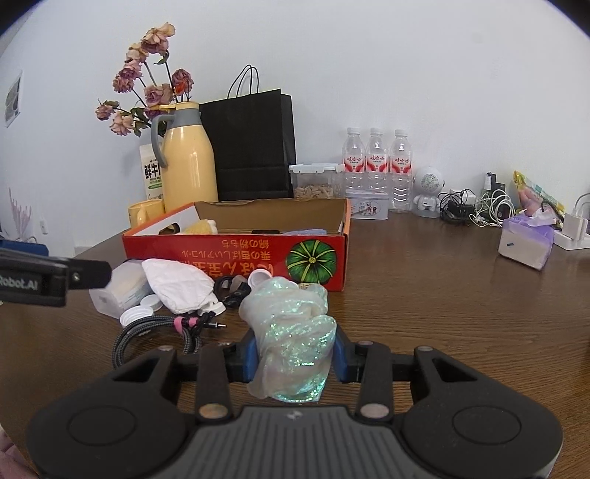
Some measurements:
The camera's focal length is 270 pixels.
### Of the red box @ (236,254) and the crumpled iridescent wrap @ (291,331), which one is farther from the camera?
the red box

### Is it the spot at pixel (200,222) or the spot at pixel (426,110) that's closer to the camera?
the spot at pixel (200,222)

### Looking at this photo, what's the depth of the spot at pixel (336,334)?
4.6in

